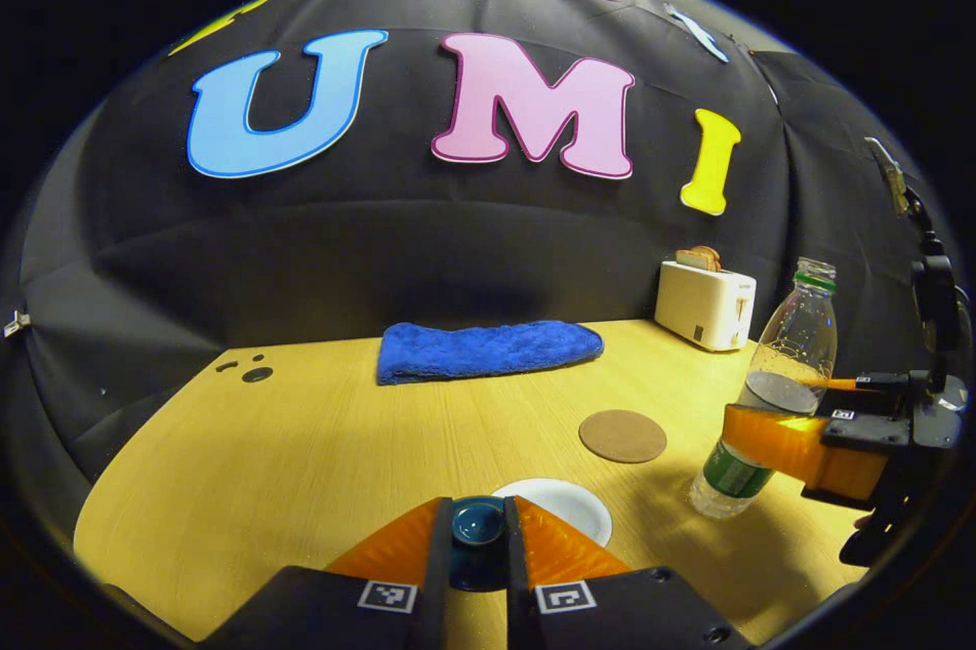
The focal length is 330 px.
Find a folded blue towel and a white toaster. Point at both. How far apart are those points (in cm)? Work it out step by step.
Folded blue towel: pixel (486, 351), depth ≈ 53.2 cm
White toaster: pixel (704, 302), depth ≈ 51.3 cm
Offset across the image ≈ 42.6 cm
Depth offset = 53.2 − 51.3 = 1.9 cm
Straight-line distance = √(offset across the image² + depth offset²) = √(42.6² + 1.9²) = 42.6 cm
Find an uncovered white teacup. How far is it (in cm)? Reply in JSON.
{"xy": [479, 524], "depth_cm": 11.8}
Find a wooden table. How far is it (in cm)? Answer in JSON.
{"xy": [307, 448], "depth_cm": 30.0}
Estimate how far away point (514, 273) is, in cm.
58.6
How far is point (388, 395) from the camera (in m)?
0.423
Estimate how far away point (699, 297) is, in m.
0.526
